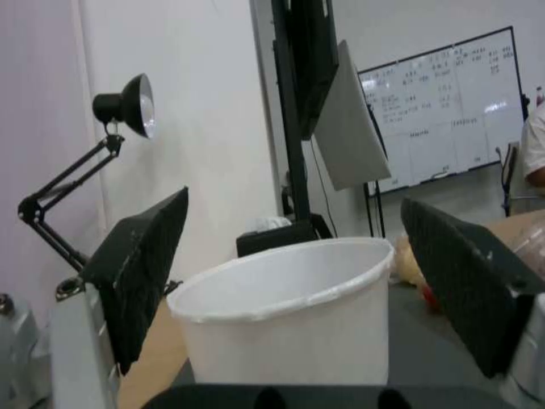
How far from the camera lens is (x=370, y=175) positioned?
1841 mm

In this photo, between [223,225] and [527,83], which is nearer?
[223,225]

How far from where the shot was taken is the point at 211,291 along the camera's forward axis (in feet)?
1.137

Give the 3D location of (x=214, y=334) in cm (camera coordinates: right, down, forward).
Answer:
(-4.3, 7.3, 20.9)

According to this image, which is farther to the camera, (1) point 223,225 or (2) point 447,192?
(2) point 447,192

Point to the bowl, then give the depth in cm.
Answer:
(290, 317), 19.3 cm

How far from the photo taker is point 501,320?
73 millimetres

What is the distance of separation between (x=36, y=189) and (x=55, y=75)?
266 millimetres

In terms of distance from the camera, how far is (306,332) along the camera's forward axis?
19.5 cm

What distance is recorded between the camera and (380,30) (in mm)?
2773

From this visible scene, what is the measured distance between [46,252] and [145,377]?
2.251 ft

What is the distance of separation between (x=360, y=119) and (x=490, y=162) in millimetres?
1882

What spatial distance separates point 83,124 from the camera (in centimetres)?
83.2

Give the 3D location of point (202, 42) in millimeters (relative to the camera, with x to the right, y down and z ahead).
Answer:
(-209, -371, 839)

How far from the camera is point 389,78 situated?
2.706 m

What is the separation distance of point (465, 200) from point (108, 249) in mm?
3421

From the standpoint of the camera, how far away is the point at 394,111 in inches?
107.06

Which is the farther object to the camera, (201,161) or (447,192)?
(447,192)
